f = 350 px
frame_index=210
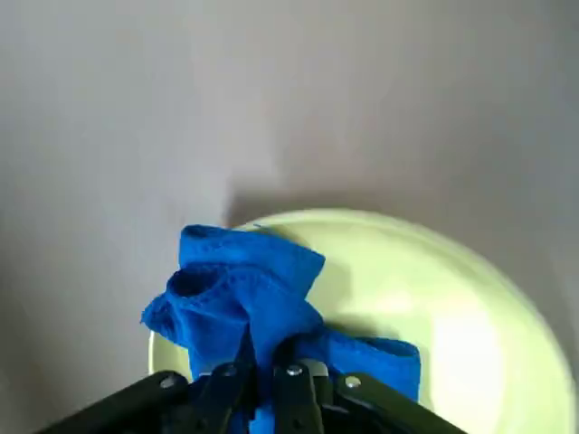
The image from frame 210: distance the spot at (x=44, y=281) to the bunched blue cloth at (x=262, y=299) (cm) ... 15.1
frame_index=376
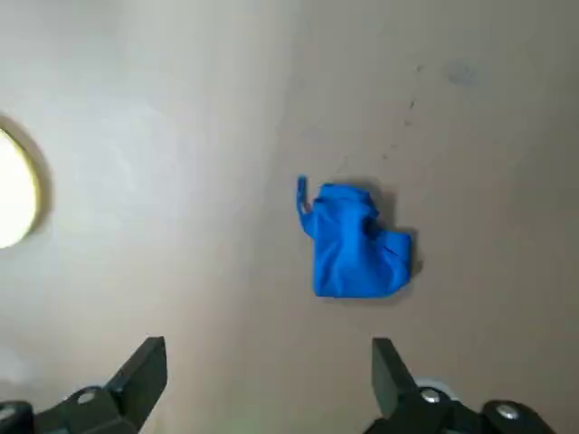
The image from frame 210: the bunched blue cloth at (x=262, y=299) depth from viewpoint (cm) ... 13.1
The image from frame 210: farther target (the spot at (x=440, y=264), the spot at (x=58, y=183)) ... spot at (x=58, y=183)
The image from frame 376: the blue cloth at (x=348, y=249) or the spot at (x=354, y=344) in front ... blue cloth at (x=348, y=249)
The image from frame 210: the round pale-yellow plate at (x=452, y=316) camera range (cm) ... 14.8
